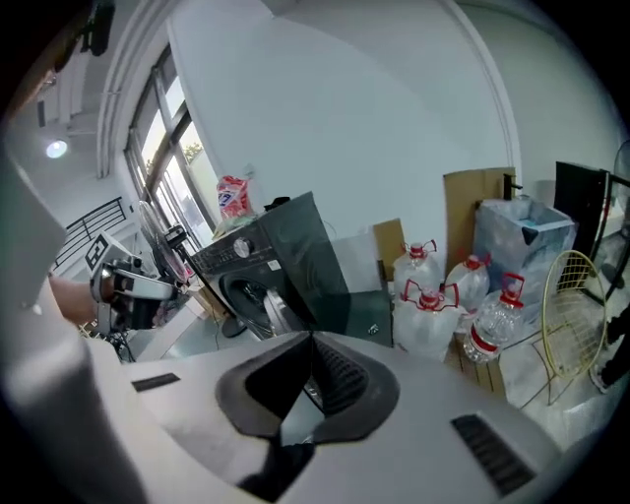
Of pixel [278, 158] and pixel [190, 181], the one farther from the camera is pixel [190, 181].
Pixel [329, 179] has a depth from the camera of 94 centimetres.
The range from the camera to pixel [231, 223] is 54 centimetres.
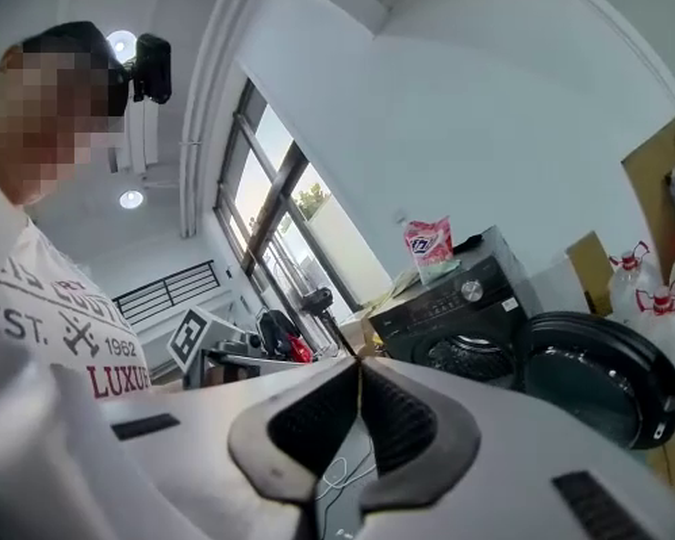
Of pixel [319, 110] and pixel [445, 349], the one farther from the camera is pixel [319, 110].
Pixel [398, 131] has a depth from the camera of 115 centimetres.
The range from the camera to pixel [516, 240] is 91 centimetres.
